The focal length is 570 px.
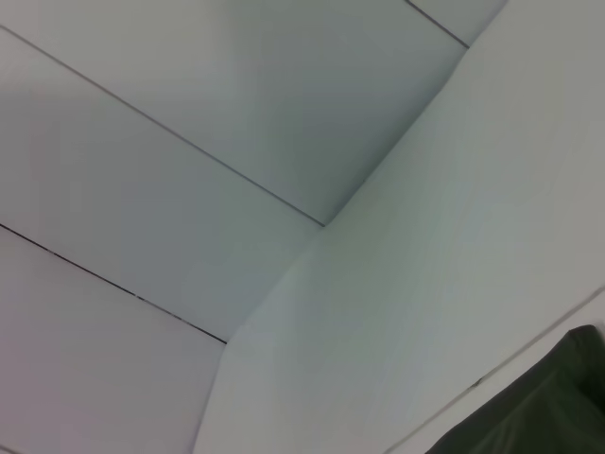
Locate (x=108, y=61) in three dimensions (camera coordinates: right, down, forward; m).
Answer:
(-0.309, -0.258, 0.891)

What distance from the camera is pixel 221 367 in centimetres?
116.0

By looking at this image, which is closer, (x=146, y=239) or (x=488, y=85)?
(x=488, y=85)

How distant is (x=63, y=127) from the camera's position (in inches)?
37.38

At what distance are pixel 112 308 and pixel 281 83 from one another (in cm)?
54.2

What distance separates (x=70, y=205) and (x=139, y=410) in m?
0.39

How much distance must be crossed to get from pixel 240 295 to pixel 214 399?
0.20 meters

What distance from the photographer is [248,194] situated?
101.5 cm

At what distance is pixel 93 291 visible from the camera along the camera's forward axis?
1.09 m

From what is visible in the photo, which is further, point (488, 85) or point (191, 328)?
point (191, 328)

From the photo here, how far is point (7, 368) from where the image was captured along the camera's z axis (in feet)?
3.10

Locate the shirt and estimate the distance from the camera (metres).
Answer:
(539, 408), 0.353 metres

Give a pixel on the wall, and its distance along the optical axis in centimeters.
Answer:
(190, 142), 96.3 centimeters

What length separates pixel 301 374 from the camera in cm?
78.0

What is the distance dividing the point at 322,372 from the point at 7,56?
0.68m

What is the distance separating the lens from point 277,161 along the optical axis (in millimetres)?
980

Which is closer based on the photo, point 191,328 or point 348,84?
point 348,84

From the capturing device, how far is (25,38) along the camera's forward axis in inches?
34.48

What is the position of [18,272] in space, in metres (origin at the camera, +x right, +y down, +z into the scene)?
(-0.514, 0.079, 1.025)
